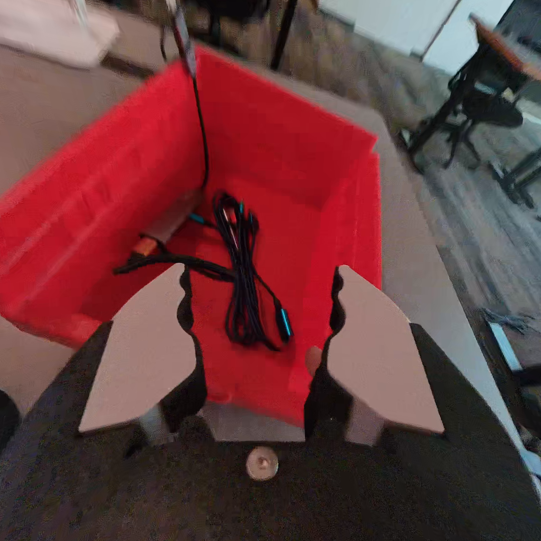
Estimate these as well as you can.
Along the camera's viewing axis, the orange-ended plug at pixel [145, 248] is 237 mm out.
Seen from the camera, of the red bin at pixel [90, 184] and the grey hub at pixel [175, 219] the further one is the grey hub.
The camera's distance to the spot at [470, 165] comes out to 2563 mm.
